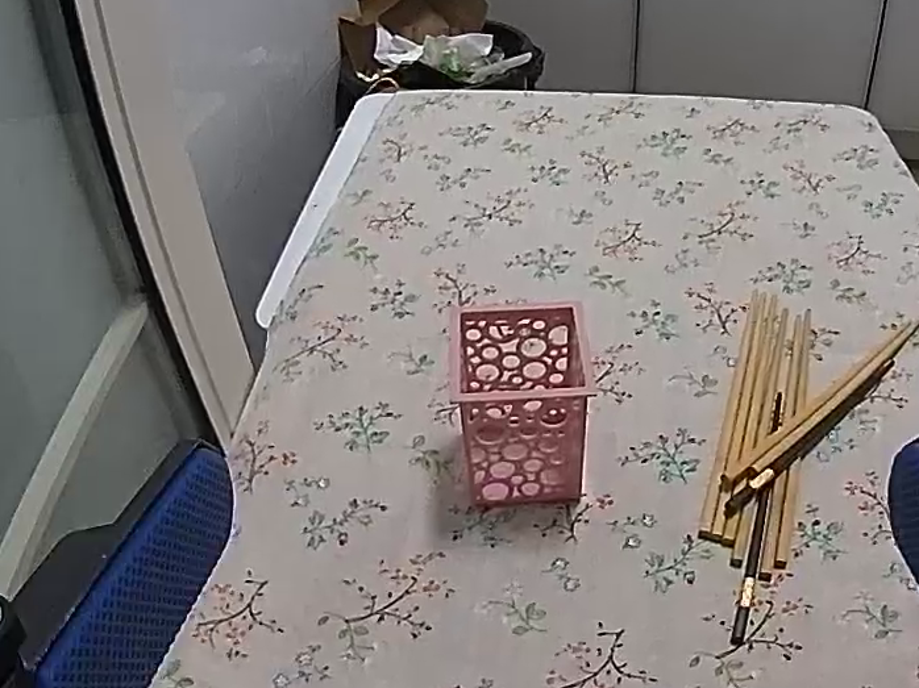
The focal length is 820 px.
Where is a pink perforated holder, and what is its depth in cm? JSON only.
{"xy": [502, 453], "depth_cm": 44.8}
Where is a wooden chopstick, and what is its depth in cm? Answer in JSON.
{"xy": [751, 470], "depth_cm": 48.2}
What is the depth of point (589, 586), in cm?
42.9
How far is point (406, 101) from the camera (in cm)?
88.2
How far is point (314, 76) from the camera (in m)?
0.985
